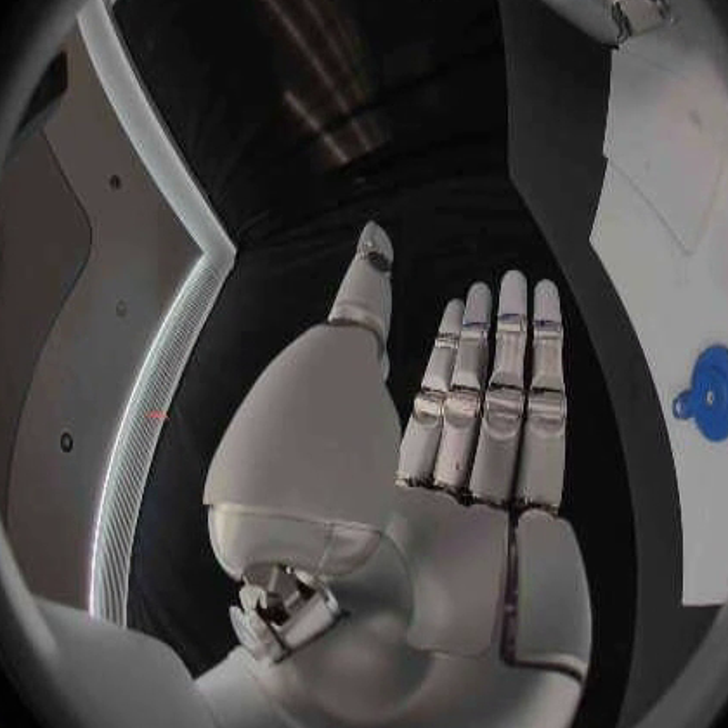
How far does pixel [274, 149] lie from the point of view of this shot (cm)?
104.3 centimetres
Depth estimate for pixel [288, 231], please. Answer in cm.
141.8 centimetres
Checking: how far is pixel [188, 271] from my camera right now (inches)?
50.3 inches
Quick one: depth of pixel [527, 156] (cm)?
37.6 centimetres
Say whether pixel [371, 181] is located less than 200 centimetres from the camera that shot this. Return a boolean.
True
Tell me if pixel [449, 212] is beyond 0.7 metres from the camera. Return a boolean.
True
